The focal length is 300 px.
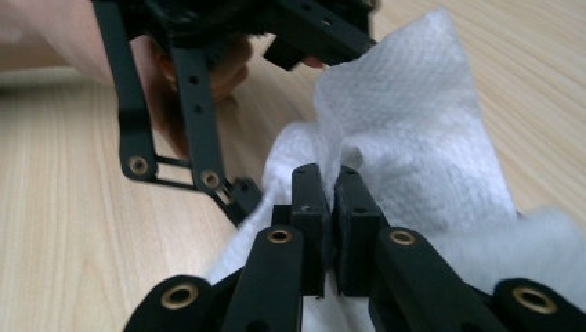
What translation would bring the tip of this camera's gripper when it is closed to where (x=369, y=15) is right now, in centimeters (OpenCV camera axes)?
(2.6, -7.5, 2.4)

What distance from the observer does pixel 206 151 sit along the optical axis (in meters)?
0.10

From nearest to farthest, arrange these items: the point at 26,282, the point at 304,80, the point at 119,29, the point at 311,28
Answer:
the point at 119,29 < the point at 311,28 < the point at 26,282 < the point at 304,80

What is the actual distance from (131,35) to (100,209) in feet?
0.36

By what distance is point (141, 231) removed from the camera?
0.16 metres

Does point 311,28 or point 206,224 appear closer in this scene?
point 311,28

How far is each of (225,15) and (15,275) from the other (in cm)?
16.4

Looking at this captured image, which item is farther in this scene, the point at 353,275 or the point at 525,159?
the point at 525,159

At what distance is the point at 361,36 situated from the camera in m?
0.13

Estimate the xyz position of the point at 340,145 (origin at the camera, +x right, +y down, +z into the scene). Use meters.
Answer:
(0.016, -0.007, 0.099)

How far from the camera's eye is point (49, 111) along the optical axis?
0.732ft

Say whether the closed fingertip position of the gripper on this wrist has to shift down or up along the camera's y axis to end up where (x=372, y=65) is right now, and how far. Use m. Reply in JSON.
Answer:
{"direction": "up", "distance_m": 0.039}

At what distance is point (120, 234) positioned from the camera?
0.16 meters

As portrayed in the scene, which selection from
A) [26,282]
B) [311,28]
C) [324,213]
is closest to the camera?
[324,213]

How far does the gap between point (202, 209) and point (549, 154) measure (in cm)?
18.9

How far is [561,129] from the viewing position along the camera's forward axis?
0.554 feet

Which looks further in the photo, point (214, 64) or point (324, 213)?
point (214, 64)

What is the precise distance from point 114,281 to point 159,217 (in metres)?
0.04

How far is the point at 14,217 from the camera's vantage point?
170 millimetres

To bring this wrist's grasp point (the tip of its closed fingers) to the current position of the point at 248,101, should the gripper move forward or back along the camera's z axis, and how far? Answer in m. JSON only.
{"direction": "forward", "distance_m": 0.095}

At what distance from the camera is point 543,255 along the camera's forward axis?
0.329ft

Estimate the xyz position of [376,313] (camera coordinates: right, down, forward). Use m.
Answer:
(0.019, 0.033, 0.068)

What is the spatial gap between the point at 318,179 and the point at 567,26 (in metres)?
0.26

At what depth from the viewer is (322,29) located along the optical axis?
0.395ft

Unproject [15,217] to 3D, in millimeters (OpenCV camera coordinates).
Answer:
(-158, 30, 170)

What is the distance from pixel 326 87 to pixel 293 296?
2.87 inches

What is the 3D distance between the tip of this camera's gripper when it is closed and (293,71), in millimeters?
134
